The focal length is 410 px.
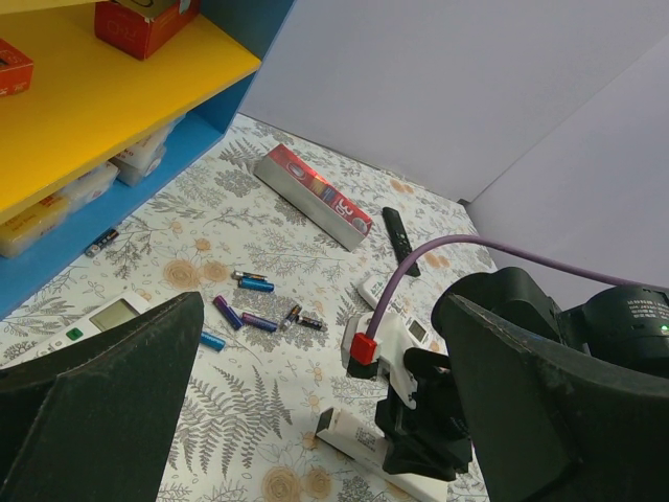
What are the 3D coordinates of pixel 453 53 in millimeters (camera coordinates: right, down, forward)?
(233, -369, 747)

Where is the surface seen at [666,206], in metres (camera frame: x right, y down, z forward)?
(0.621, -0.088, 0.740)

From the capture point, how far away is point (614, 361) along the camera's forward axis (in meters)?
0.256

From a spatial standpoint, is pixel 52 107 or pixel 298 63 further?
pixel 298 63

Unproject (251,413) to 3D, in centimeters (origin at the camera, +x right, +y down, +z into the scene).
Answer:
(-7.3, 15.4, 39.7)

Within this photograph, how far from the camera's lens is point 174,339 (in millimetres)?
124

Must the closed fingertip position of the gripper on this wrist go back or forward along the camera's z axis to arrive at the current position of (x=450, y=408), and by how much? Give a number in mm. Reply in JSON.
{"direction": "forward", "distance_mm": 177}

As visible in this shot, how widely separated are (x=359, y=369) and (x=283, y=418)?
0.141 metres

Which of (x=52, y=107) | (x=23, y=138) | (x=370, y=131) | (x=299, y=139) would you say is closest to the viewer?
(x=23, y=138)

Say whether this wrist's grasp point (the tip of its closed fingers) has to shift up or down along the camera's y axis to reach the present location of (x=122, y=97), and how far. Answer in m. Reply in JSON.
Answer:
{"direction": "up", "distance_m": 0.152}

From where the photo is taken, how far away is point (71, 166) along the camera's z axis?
0.275 m

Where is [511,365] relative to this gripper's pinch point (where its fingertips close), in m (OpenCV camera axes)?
(0.045, 0.008, -0.054)

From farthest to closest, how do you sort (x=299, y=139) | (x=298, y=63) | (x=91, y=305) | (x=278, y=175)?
(x=299, y=139)
(x=298, y=63)
(x=278, y=175)
(x=91, y=305)

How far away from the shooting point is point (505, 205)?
1019mm

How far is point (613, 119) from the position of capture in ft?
2.776

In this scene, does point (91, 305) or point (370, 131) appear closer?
point (91, 305)

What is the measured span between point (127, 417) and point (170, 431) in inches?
1.20

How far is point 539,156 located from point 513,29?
33.7cm

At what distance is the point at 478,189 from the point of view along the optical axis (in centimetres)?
107.0

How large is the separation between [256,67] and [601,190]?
2.409ft

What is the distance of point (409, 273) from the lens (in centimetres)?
70.6

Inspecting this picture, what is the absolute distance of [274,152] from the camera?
24.62 inches

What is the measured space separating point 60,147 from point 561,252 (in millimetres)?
918

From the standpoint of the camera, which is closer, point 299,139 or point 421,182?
point 299,139

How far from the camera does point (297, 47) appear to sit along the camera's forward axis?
2.210ft

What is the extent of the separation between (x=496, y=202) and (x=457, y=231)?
0.191m

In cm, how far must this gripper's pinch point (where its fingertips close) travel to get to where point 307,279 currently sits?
40.9
